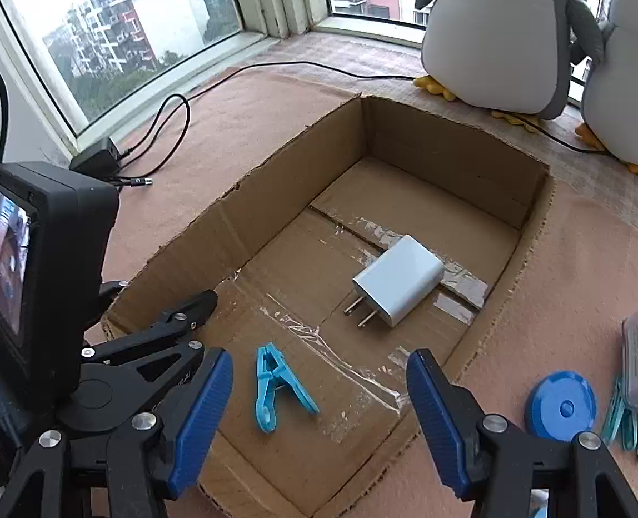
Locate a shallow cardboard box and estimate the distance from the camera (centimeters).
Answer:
[433,153], 25.2 centimeters

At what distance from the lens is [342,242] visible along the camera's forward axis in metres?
0.251

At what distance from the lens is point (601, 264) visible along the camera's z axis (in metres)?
0.208

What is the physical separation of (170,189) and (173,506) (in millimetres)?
289

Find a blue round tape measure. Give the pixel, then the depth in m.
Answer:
[561, 406], 0.152 m

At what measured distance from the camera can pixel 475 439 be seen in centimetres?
6.7

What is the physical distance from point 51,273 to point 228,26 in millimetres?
601

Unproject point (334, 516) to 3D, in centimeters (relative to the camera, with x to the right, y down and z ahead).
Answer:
(0.6, 10.0, 10.7)

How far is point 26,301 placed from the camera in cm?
7.6

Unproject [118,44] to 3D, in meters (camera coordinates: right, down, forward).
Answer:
(-0.304, -0.329, 0.380)

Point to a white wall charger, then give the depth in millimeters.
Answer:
(397, 289), 197 millimeters

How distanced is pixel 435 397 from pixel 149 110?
52.8 cm

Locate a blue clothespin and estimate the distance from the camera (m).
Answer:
(265, 392), 0.179 m

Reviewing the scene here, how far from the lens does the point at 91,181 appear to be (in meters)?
0.097

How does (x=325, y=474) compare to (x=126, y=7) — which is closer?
(x=325, y=474)

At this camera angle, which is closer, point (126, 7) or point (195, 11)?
point (126, 7)

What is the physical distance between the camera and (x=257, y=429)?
0.602 feet

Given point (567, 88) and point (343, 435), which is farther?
point (567, 88)

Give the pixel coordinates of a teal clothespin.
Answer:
(613,416)

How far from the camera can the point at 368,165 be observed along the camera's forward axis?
0.953 ft

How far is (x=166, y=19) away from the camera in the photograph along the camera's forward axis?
1.356ft

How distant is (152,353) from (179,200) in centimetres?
19.5
